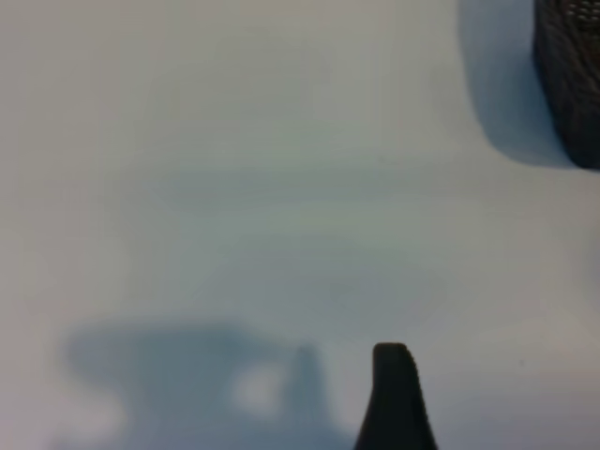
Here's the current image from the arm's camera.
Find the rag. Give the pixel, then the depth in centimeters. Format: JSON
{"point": null, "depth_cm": null}
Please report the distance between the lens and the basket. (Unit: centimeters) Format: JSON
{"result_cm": 31.0}
